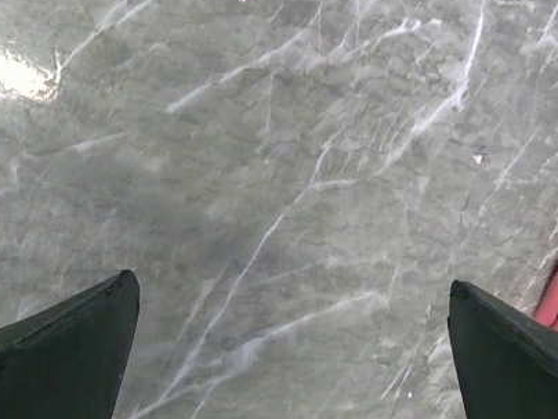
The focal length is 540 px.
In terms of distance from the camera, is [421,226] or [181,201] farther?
[421,226]

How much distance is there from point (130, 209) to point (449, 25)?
0.688 feet

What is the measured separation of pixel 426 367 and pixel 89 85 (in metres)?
0.257

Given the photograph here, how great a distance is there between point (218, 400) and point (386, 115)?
0.592ft

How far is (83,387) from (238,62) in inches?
7.31

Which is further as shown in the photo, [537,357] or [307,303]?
[307,303]

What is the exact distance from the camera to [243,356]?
0.940ft

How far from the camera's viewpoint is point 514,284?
36.8cm

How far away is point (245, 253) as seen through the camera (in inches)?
11.01

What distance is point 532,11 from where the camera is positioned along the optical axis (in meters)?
0.342

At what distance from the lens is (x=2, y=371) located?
3.46 inches

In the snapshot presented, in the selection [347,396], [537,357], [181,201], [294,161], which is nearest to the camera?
[537,357]

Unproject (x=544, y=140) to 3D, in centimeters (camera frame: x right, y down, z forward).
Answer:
(18.3, -4.8, 36.2)

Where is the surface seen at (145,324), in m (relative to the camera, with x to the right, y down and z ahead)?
(-0.064, 0.055, 0.263)

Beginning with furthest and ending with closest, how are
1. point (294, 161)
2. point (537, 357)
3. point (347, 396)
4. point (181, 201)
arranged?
point (347, 396) > point (294, 161) > point (181, 201) > point (537, 357)

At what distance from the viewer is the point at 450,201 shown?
1.094 ft

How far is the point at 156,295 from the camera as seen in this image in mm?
263

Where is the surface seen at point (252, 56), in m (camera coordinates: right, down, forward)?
(-0.013, -0.075, 0.268)

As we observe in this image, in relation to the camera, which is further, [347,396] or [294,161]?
[347,396]

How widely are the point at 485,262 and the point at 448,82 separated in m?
0.122

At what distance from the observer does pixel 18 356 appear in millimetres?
93

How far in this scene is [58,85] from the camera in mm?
234

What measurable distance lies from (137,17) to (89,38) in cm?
2.3
